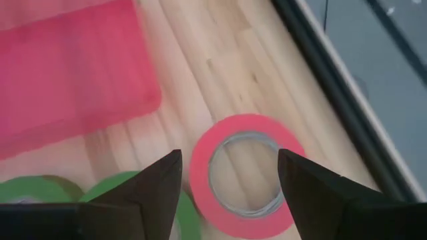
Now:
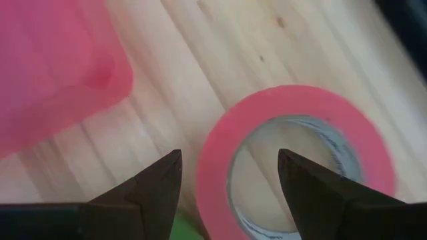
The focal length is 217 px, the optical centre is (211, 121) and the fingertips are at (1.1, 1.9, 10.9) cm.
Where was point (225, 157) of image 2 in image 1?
[209, 152]
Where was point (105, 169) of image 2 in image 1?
[135, 156]
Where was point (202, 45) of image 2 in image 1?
[206, 86]
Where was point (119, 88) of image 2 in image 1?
[151, 104]
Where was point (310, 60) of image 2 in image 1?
[270, 102]
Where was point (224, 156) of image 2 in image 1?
[208, 151]
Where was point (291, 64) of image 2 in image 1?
[258, 102]
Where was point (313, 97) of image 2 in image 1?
[266, 122]
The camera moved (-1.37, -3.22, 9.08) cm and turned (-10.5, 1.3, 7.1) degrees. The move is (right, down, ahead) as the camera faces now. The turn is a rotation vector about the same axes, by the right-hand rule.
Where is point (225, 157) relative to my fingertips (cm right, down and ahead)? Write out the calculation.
Same point in image 1: (209, 152)
Lens distortion: small
Without the rotation = (209, 152) rotated by (10.5, -1.3, -7.1) degrees = (205, 112)
Parallax in y = 112 − 157 = -45 px
Pixels from centre = 112 − 121 = -9 px
Depth = (focal length × move down − pixels from centre × move ahead) ÷ parallax = (217 × (-3.22) − (-9) × 9.08) ÷ (-45) = (-698.74 − (-81.72)) ÷ (-45) = -617.02 ÷ (-45) = 13.7 cm
Right of the camera = (x − centre x) × depth ÷ focal length = (225 − 211) × 13.7 ÷ 217 = 0.9 cm
Down from the camera = (y − centre y) × depth ÷ focal length = (157 − 121) × 13.7 ÷ 217 = 2.3 cm
From the fingertips = (right, down, depth) − fingertips = (0.9, 2.3, 13.7) − (1.1, 1.9, 10.9) = (-0.2, 0.4, 2.8) cm
Is that point where the fingertips would close? no
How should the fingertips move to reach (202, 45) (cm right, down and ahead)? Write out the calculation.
Same point in image 1: (206, 86)
Lens distortion: small
Without the rotation = (206, 86) rotated by (10.5, -1.3, -7.1) degrees = (194, 45)
Parallax in x = 194 − 202 = -8 px, too small to triangulate
Estimated depth ≈ 15.4 cm
Right of the camera = (x − centre x) × depth ÷ focal length = (202 − 211) × 15.4 ÷ 217 = -0.6 cm
Down from the camera = (y − centre y) × depth ÷ focal length = (45 − 121) × 15.4 ÷ 217 = -5.4 cm
From the fingertips = (right, down, depth) − fingertips = (-0.6, -5.4, 15.4) − (1.1, 1.9, 10.9) = (-1.7, -7.3, 4.5) cm
Is that point where the fingertips would close? no
